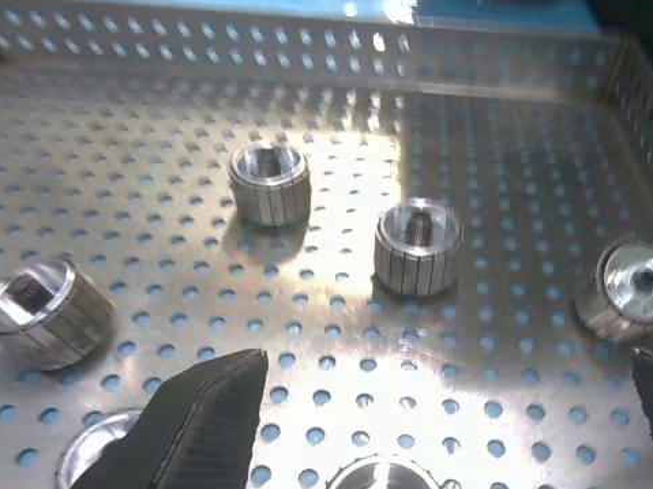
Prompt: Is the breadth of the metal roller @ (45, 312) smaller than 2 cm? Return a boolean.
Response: false

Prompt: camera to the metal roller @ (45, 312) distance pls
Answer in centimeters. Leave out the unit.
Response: 17.0

